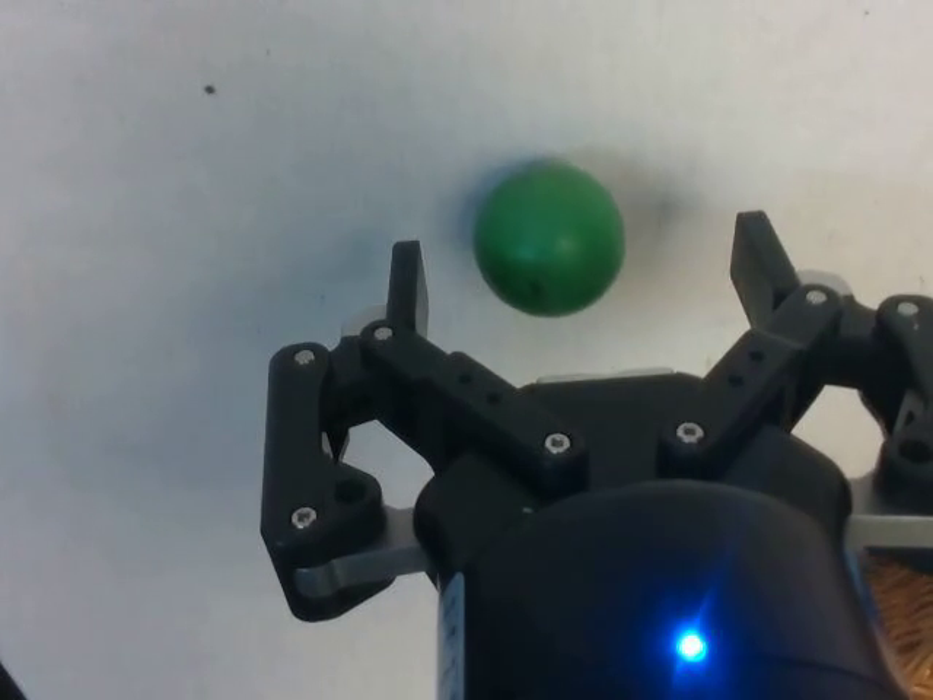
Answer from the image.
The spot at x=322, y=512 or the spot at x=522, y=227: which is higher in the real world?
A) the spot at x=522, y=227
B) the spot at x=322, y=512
B) the spot at x=322, y=512
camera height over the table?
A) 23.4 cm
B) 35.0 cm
A) 23.4 cm
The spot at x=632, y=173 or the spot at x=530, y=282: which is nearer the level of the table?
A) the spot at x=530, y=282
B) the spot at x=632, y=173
B) the spot at x=632, y=173
